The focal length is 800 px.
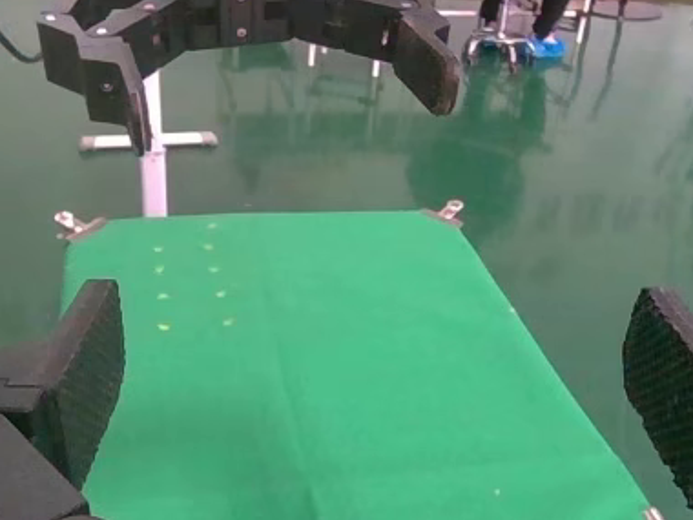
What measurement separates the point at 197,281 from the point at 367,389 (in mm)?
304

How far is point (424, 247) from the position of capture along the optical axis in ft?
3.77

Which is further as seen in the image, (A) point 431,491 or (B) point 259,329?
(B) point 259,329

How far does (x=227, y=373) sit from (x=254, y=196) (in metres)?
1.75

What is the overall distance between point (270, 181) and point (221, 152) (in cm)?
30.6

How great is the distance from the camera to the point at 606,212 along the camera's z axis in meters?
2.58

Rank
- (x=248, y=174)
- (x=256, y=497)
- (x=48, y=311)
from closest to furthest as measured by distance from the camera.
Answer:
1. (x=256, y=497)
2. (x=48, y=311)
3. (x=248, y=174)

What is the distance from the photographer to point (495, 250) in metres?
2.38

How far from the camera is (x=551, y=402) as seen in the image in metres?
0.89

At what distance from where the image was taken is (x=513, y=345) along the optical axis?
97.2 cm

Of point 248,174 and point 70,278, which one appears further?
point 248,174

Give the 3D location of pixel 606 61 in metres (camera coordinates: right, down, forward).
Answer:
(1.225, -0.941, 3.783)

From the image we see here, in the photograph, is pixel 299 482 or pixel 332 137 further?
pixel 332 137

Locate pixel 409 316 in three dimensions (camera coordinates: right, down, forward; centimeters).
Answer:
(7.9, 7.1, 101.1)

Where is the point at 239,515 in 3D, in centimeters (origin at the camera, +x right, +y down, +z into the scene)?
(-10.1, 24.0, 74.4)

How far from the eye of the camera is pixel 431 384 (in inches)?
35.73

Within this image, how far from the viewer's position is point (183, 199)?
8.497 ft

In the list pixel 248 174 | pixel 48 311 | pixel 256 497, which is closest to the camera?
pixel 256 497

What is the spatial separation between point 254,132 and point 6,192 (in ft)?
3.22

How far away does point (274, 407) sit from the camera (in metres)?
0.87

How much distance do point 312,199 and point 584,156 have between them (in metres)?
1.05

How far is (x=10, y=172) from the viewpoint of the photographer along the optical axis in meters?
2.50

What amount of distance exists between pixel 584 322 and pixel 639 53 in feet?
7.36
